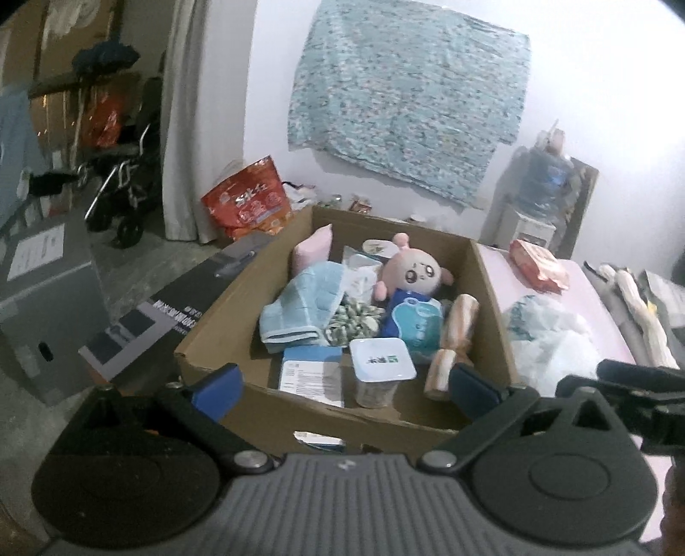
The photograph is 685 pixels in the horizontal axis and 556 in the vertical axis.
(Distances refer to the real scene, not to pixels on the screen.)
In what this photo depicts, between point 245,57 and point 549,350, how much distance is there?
1663 mm

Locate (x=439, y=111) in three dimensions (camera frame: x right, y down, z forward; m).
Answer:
(0.522, -0.999, 1.514)

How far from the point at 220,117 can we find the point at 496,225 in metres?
1.65

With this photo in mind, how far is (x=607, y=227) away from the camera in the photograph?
152.2 centimetres

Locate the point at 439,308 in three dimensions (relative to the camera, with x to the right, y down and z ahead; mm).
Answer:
(129, 24, 422)

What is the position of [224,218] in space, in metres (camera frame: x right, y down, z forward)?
(-0.553, -0.335, 1.370)

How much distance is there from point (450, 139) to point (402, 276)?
4.839ft

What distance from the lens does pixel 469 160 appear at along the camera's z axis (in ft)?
5.32

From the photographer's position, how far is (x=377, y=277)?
0.50 metres

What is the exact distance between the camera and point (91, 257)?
0.63 meters

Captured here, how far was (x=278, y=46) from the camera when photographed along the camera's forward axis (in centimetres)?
135.0

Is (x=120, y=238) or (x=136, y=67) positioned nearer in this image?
(x=120, y=238)

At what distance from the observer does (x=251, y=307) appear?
34.8 cm

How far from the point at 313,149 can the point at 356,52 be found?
66.5 centimetres

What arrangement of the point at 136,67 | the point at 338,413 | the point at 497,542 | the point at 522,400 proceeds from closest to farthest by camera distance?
the point at 497,542, the point at 522,400, the point at 338,413, the point at 136,67

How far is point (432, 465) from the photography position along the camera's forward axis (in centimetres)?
5.7

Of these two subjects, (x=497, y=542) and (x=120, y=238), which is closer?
(x=497, y=542)

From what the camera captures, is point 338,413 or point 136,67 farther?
point 136,67

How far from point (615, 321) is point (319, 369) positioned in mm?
709

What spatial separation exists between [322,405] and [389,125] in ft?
5.74

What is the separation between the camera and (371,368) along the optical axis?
1.017 feet

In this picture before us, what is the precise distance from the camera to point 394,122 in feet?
5.26

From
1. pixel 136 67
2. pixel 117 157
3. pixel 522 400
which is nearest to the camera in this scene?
pixel 522 400
